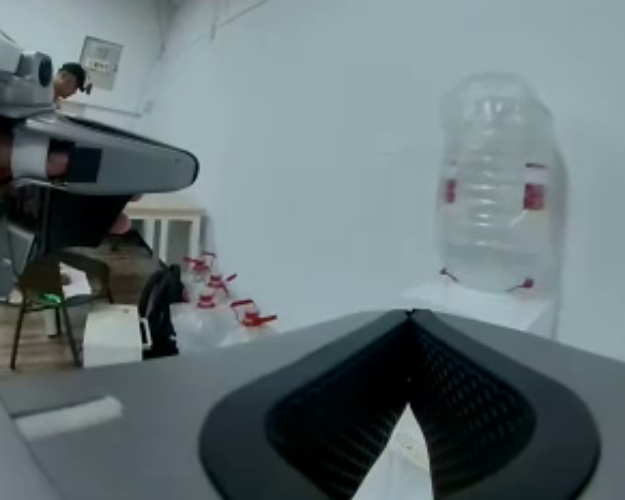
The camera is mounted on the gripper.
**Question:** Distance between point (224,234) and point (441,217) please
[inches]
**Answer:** 62.7 in.

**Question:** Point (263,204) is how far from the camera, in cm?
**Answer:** 170.1 cm.

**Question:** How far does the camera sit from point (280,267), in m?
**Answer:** 1.616 m.

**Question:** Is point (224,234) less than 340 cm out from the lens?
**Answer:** Yes.

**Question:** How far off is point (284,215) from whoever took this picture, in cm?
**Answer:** 156.2 cm.

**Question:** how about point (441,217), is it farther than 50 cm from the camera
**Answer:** Yes.

